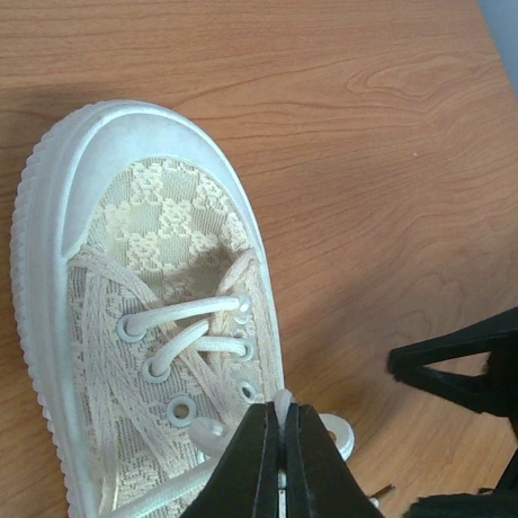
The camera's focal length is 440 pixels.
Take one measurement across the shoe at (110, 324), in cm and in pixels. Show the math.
Physical size ≈ 9.1 cm
Opposite edges: (22, 342), (271, 292)
Size in pixels = √((271 - 22)² + (342 - 292)²) = 254 px
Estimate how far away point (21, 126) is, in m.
0.181
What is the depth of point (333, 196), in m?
0.289
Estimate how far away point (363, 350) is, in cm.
27.3
